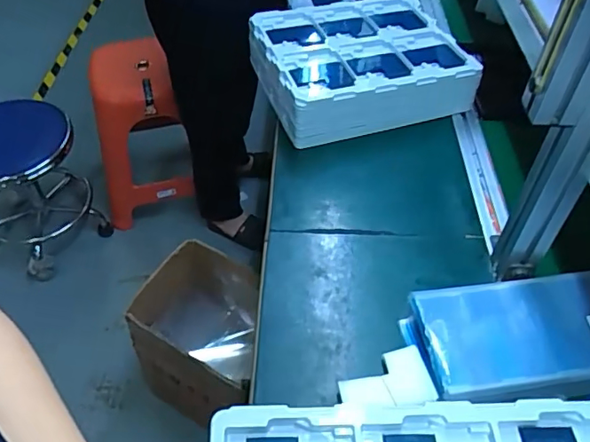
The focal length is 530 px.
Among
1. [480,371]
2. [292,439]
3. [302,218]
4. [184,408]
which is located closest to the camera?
[292,439]

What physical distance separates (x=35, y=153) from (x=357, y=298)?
1.059 m

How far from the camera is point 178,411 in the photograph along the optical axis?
1250 mm

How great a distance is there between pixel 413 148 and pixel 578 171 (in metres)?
0.325

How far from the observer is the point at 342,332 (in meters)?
0.634

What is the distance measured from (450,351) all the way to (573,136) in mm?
248

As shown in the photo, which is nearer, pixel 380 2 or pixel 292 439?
pixel 292 439

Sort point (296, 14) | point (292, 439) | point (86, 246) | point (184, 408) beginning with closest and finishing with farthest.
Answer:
point (292, 439) < point (296, 14) < point (184, 408) < point (86, 246)

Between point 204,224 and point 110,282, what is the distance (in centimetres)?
30.7

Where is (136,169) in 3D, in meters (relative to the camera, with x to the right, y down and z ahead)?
(-0.557, -0.179, 1.826)

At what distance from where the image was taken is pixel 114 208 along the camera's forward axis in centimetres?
157.4

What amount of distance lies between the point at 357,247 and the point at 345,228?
0.035 metres

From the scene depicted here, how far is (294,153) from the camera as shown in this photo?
2.726 ft

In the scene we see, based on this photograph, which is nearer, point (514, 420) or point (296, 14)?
point (514, 420)

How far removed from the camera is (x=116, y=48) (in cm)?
141.2

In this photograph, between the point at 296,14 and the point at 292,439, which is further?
the point at 296,14

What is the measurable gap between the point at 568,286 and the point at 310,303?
300mm

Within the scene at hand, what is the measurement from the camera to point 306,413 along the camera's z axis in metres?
0.414

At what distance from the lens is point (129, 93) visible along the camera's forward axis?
1344mm

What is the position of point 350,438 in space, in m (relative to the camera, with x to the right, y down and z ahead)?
(0.041, 0.161, 0.404)

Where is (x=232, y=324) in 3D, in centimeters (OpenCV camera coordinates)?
(-15.5, 25.2, 130.1)

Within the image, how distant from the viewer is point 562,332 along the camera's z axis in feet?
1.962

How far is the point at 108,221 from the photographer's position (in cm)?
157.9
